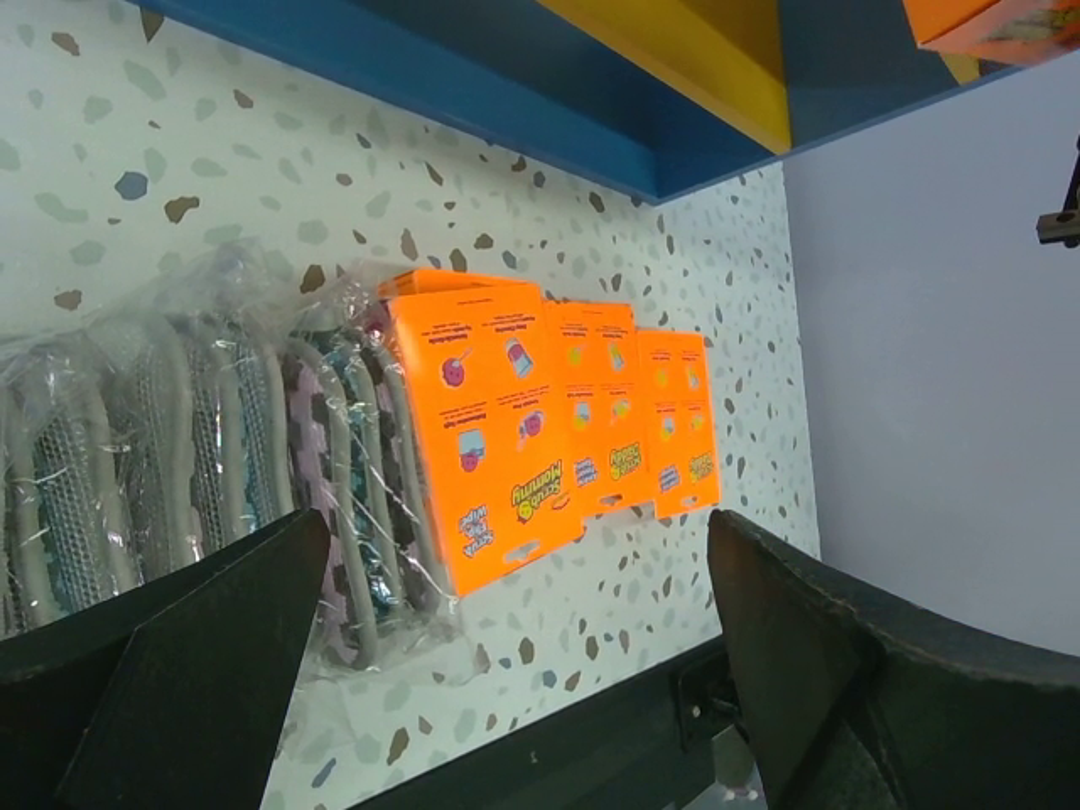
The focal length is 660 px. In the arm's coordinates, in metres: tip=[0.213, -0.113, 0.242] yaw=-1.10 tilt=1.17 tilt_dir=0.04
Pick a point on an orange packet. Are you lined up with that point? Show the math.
Orange packet: pixel (478, 361)
Spot straight below the gripper: (182, 515)
Offset right in the image ≈ 0.111 m
Offset up in the image ≈ 0.079 m
Image right, in the arm's axes = (cos(yaw), sin(yaw)) = (cos(-1.10), sin(-1.10)) = (0.454, -0.891)
Image up, in the arm's axes = (-sin(yaw), cos(yaw)) = (0.891, 0.454)
Move = offset right × image right + offset up × image up = 0.111 × (0.454, -0.891) + 0.079 × (0.891, 0.454) = (0.121, -0.063) m
Goal = tip + move = (0.213, -0.113) + (0.121, -0.063) = (0.334, -0.176) m
Length of the move = √(0.121² + (-0.063)²) = 0.136 m
Lined up (within 0.02 m)? 0.136 ≥ 0.02, so no
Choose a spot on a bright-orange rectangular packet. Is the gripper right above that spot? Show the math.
Bright-orange rectangular packet: pixel (594, 336)
Spot straight below the gripper: (182, 515)
Offset right in the image ≈ 0.254 m
Offset up in the image ≈ 0.129 m
Image right, in the arm's axes = (cos(yaw), sin(yaw)) = (cos(-1.10), sin(-1.10)) = (0.454, -0.891)
Image up, in the arm's axes = (-sin(yaw), cos(yaw)) = (0.891, 0.454)
Move = offset right × image right + offset up × image up = 0.254 × (0.454, -0.891) + 0.129 × (0.891, 0.454) = (0.230, -0.168) m
Goal = tip + move = (0.213, -0.113) + (0.230, -0.168) = (0.443, -0.281) m
Length of the move = √(0.230² + (-0.168)²) = 0.285 m
Lined up (within 0.02 m)? 0.285 ≥ 0.02, so no
